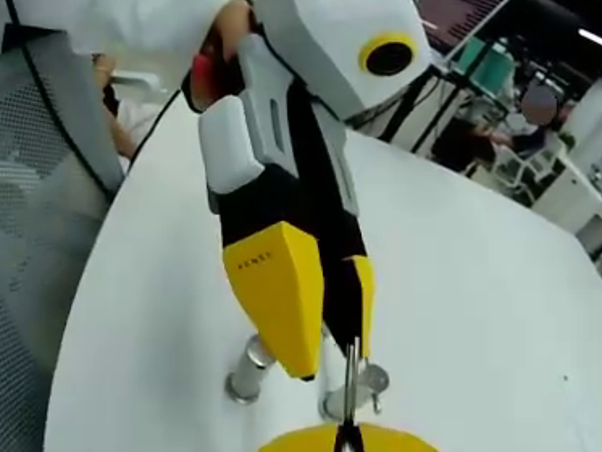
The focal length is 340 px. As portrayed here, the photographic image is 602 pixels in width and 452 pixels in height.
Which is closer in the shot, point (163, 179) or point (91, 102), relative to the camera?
point (91, 102)

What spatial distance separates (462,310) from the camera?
1.196 ft

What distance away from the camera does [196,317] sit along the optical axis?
24.5cm

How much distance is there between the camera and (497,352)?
0.34 m

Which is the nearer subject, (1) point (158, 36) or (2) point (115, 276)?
(1) point (158, 36)

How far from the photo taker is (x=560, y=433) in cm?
27.0

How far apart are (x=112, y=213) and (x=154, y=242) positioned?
55mm

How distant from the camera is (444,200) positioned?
0.56m

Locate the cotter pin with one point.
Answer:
(347, 383)

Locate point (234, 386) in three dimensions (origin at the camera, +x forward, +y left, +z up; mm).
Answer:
(207, 46, -104)

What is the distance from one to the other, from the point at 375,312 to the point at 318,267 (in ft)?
0.72

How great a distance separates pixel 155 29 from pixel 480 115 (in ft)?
8.16

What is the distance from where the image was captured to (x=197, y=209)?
33.0 centimetres

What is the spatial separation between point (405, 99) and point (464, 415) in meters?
0.79

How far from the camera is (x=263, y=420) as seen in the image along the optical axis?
0.20 metres

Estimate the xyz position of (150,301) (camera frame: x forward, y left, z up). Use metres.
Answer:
(0.240, 0.115, -0.054)

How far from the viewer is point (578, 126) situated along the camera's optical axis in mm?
3954

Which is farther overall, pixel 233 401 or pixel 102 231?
pixel 102 231
